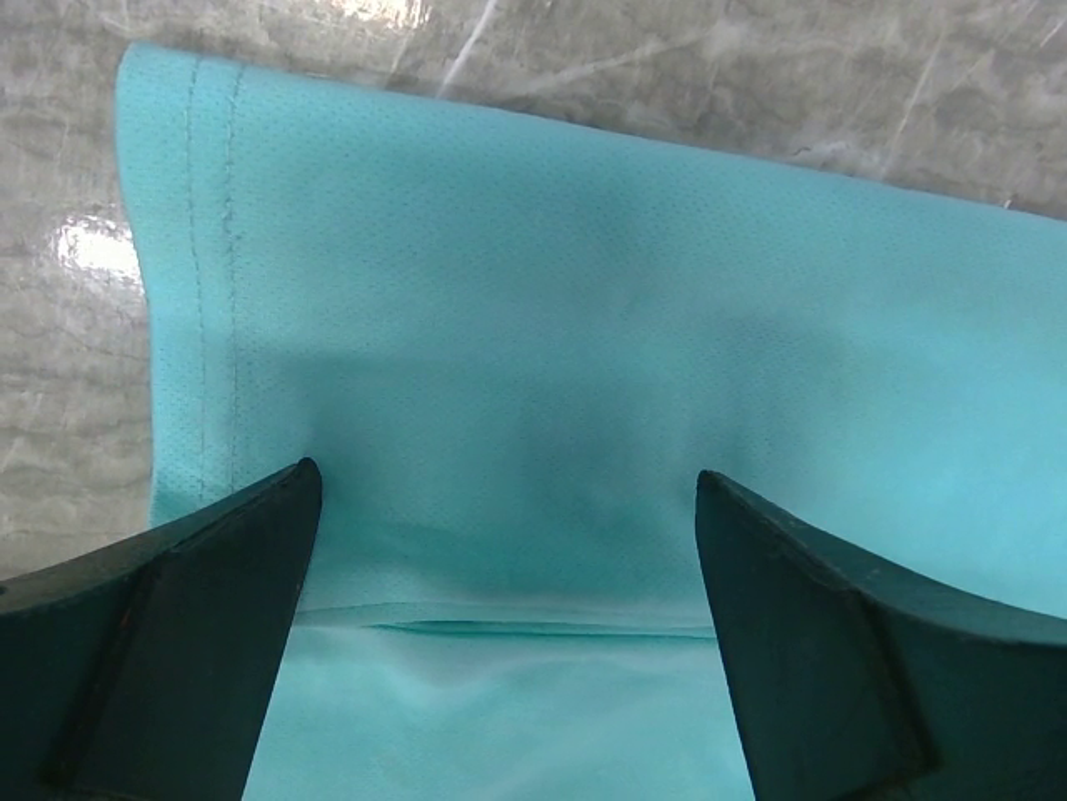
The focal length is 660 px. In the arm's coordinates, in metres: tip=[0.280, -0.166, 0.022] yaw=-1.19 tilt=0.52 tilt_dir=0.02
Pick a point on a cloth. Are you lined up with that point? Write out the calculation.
Cloth: at (512, 321)
Spot straight below the gripper: (499, 463)
Gap right in the picture ~ 0.003 m
Gap up in the picture ~ 0.035 m
Picture right, in the arm's axes = (cos(yaw), sin(yaw)) = (cos(-1.19), sin(-1.19)) = (0.372, -0.928)
Picture up, in the arm's axes = (-sin(yaw), cos(yaw)) = (0.928, 0.372)
Move = gap right * picture right + gap up * picture up = 0.003 * (0.372, -0.928) + 0.035 * (0.928, 0.372) = (0.034, 0.010) m
New position = tip + move = (0.280, -0.166) + (0.034, 0.010) = (0.314, -0.156) m
Length of the move = sqrt(0.034**2 + 0.010**2) = 0.035 m
Lined up (within 0.02 m)? 0.035 >= 0.02, so no
